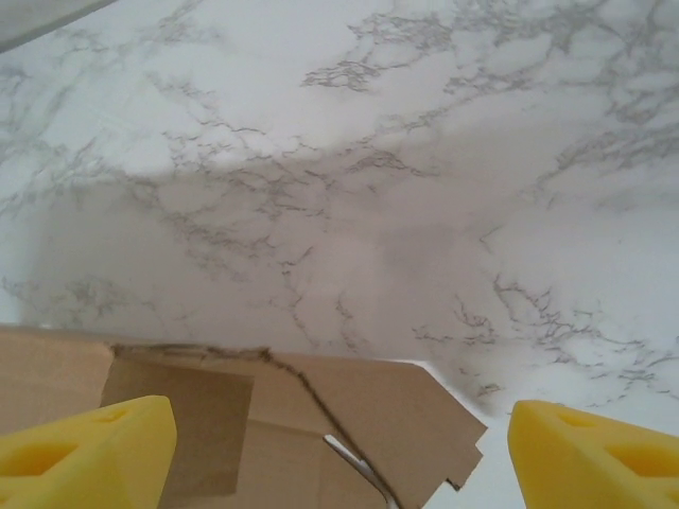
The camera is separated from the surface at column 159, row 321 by 35.3 cm.
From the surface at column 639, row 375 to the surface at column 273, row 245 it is 23.7 cm.
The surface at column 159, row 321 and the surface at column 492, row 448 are 27.2 cm apart.
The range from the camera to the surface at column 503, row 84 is 26.1 cm.
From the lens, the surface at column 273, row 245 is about 31.5 cm away.
